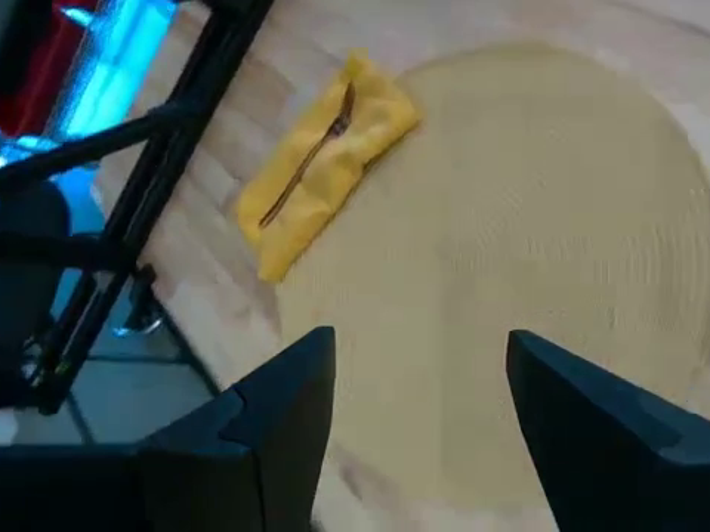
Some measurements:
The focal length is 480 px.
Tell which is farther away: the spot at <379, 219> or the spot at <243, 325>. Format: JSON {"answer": "spot at <243, 325>"}
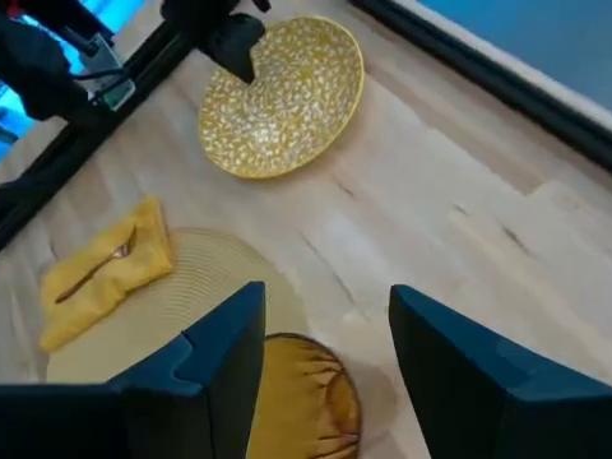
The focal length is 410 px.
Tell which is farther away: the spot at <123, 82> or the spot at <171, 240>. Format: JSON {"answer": "spot at <123, 82>"}
